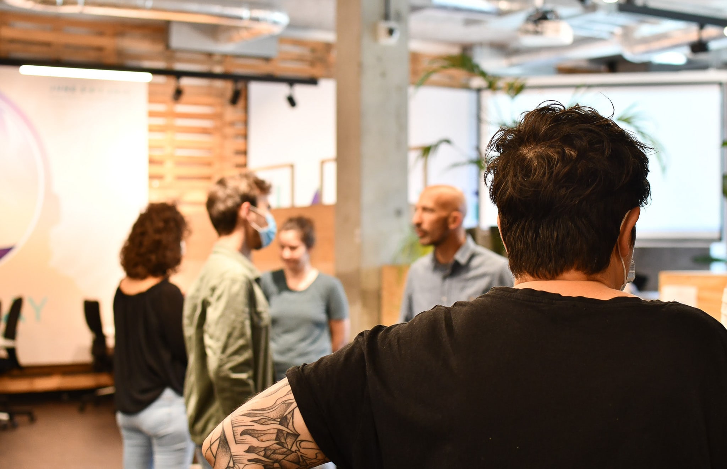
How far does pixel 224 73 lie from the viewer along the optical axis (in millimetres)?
7586

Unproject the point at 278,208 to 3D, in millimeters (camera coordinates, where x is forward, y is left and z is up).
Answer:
(5773, 734, 220)

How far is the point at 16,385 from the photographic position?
6688mm

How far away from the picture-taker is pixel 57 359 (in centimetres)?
698

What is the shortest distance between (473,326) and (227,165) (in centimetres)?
731

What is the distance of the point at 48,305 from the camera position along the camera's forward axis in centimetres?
693

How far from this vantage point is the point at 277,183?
7.90 meters

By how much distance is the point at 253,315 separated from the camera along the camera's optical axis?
214 centimetres

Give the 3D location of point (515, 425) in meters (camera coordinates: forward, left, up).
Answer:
(0.84, -0.19, -0.24)

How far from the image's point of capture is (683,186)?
7852mm

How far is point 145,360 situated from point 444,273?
1.34 metres

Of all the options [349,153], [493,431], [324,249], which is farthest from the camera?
[324,249]

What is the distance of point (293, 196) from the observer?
785 centimetres

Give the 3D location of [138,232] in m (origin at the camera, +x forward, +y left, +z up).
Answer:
(2.69, 0.90, 0.01)

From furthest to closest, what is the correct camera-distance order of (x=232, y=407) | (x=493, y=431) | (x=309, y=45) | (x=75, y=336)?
(x=309, y=45), (x=75, y=336), (x=232, y=407), (x=493, y=431)

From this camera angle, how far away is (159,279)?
2.61 metres

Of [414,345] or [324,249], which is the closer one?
[414,345]

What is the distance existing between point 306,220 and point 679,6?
5476mm

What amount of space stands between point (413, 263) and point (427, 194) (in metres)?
0.39

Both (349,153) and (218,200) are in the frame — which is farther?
(349,153)

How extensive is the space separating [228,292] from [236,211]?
0.35 meters

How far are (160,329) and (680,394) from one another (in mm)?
2022

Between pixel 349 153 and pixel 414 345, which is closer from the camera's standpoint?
pixel 414 345
